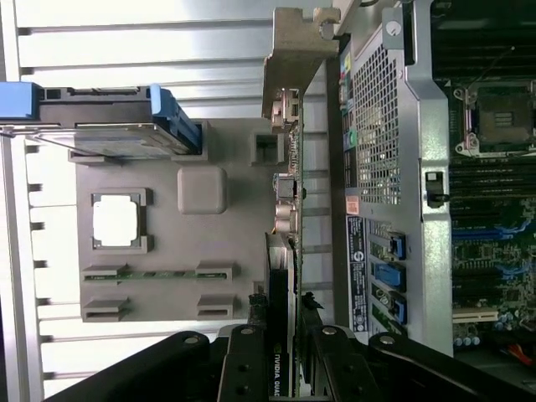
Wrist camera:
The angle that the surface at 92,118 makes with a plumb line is 86 degrees.
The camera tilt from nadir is 1 degree.
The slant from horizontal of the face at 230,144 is 0 degrees.
